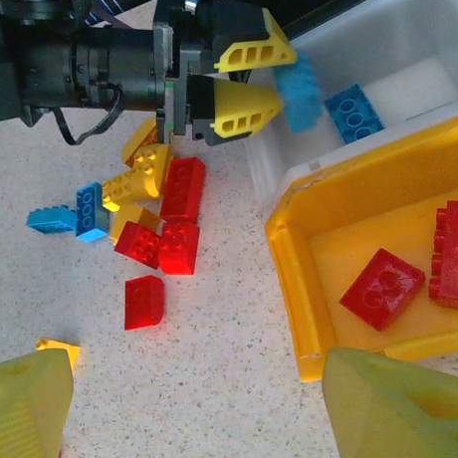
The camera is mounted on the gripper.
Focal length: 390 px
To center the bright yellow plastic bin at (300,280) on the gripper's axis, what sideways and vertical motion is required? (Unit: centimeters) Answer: It's 7.4 centimeters right and 8.3 centimeters down.
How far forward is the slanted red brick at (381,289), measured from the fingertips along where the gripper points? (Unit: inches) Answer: 5.7 inches from the fingertips.
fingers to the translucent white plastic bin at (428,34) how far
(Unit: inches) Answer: 12.8 inches from the fingertips.
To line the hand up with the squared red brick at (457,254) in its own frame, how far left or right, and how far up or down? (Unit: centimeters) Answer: Shift 16.1 centimeters right and 4.9 centimeters down.
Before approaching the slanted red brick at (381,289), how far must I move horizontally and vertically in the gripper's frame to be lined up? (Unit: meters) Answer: Go 0.126 meters right and 0.082 meters down.
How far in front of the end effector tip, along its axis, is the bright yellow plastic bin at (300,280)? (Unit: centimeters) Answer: Around 15.7 centimeters forward.
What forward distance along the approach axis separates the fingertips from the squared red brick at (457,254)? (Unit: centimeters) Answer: Roughly 13.6 centimeters ahead of the tips.
